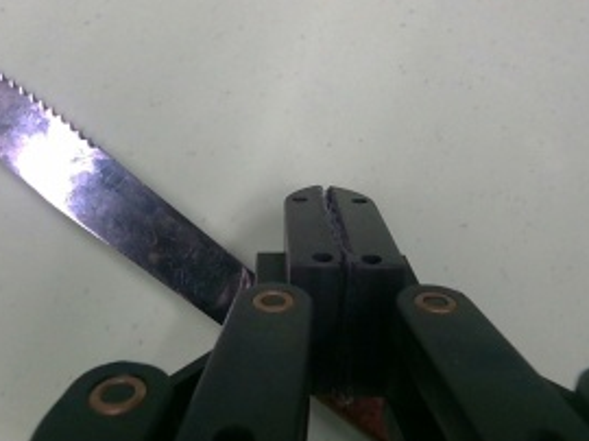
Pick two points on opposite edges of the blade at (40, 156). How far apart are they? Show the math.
Actual size: about 1.5 cm
Edge pixels: (23, 178), (66, 124)
Size in pixels = sqrt((66 - 23)^2 + (178 - 124)^2) = 69 px
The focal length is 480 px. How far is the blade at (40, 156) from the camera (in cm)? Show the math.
Depth = focal length * actual size / size in pixels = 480 * 1.5 / 69 = 10.4 cm
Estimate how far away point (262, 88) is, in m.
0.110
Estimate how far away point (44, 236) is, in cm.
10.1
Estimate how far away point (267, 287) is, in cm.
7.7
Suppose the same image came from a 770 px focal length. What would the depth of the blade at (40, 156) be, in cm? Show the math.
Depth = focal length * actual size / size in pixels = 770 * 1.5 / 69 = 16.7 cm
